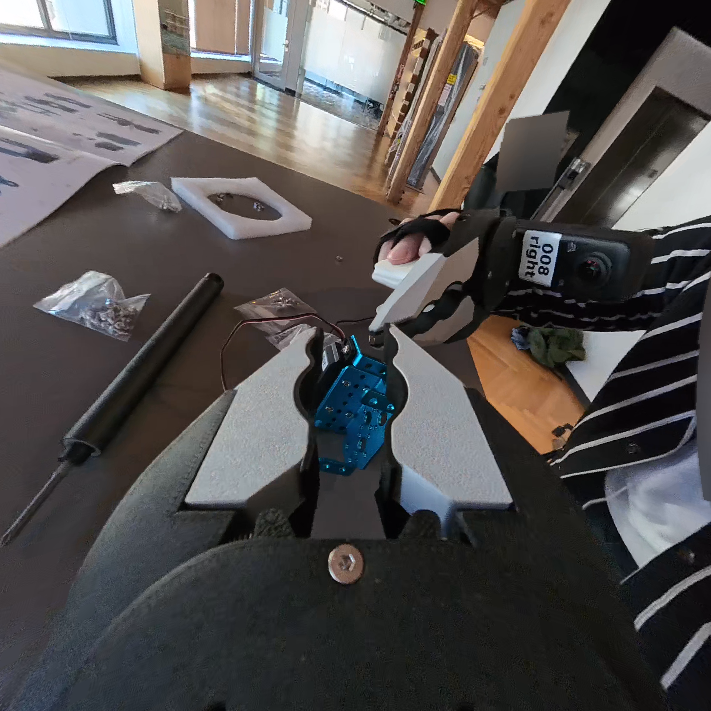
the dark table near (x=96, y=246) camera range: 24.3cm
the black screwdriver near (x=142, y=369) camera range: 16.7cm
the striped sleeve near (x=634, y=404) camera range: 24.9cm
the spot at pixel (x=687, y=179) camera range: 211.8cm
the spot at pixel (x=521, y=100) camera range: 413.6cm
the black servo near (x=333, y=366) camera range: 17.0cm
